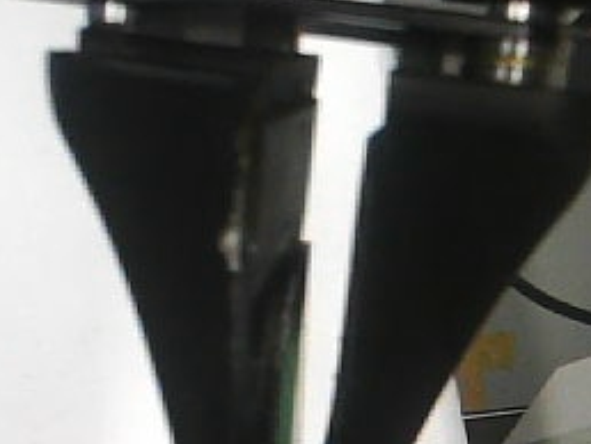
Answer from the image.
From the viewpoint of this photo, the surface at column 459, row 248 is 138 millimeters away.
Of the surface at column 298, row 255 and the surface at column 8, row 140, the camera is closer to the surface at column 298, row 255.
As the crow flies, the surface at column 253, row 44 to the surface at column 459, row 248 is 35 millimeters.
The camera is separated from the surface at column 264, row 300 by 145 millimeters.
The photo places the surface at column 253, row 44 at a depth of 131 millimeters.
The photo places the surface at column 516, row 40 at a depth of 121 millimeters.
